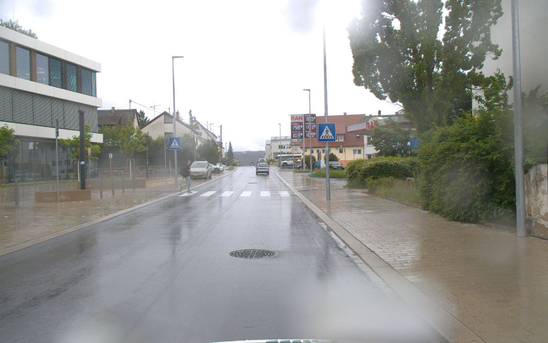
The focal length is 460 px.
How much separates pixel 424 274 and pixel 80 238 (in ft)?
22.9

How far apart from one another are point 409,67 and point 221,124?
1392cm

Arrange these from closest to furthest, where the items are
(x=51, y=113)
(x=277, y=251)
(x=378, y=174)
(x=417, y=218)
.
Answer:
(x=277, y=251) < (x=417, y=218) < (x=378, y=174) < (x=51, y=113)

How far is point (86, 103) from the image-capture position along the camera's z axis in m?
54.6

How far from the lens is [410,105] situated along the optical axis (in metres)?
21.1

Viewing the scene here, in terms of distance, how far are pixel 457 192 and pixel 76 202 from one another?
1550 centimetres

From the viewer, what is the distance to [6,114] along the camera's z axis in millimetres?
43171

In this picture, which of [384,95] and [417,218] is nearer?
[417,218]

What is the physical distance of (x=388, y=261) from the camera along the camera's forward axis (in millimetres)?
7250

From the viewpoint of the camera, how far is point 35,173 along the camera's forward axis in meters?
47.2

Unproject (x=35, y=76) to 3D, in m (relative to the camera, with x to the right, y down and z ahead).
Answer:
(-24.81, -8.97, 47.00)

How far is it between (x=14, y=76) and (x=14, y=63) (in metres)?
1.27

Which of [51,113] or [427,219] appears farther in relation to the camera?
[51,113]

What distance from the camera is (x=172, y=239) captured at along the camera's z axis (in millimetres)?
29304

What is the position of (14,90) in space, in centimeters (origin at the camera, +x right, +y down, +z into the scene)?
(-2530, -714, 4415)

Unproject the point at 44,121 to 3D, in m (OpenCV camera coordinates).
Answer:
(-24.38, -4.65, 48.04)

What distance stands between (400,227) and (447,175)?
229cm

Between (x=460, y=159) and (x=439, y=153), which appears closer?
(x=460, y=159)

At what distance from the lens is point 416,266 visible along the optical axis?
6.78 metres

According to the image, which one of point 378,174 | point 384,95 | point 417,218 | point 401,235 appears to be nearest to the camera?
point 401,235

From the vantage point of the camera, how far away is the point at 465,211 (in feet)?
37.8

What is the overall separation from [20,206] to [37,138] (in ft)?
112

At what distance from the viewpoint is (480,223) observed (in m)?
10.5
